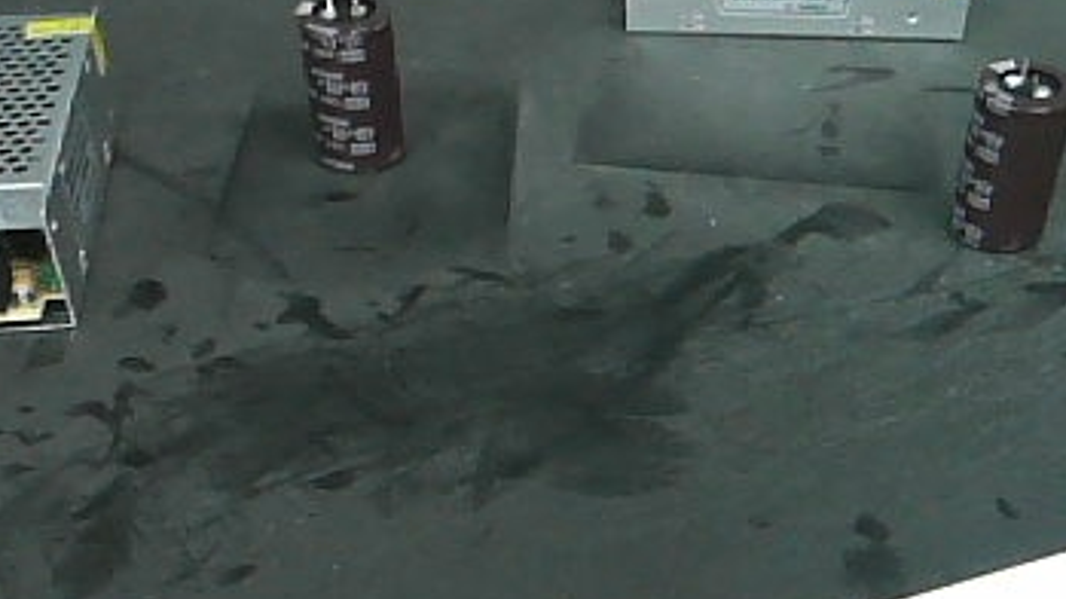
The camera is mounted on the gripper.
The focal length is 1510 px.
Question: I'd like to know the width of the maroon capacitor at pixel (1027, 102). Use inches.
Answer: 1

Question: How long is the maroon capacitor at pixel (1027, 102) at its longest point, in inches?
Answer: 2

